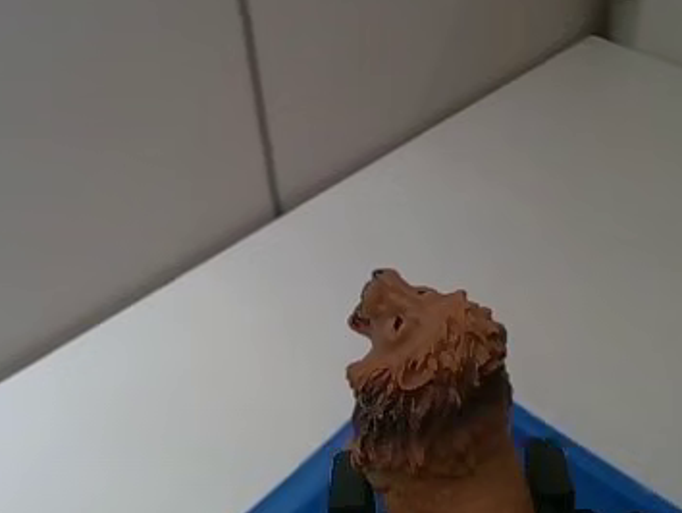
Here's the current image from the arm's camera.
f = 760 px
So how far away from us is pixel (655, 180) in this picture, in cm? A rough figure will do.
59 cm
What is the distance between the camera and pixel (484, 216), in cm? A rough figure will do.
57 cm
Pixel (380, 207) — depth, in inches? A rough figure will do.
23 in
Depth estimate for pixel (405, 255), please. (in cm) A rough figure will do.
54 cm
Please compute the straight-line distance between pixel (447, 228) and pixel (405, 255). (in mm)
43 mm
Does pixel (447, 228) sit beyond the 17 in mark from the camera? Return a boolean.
True
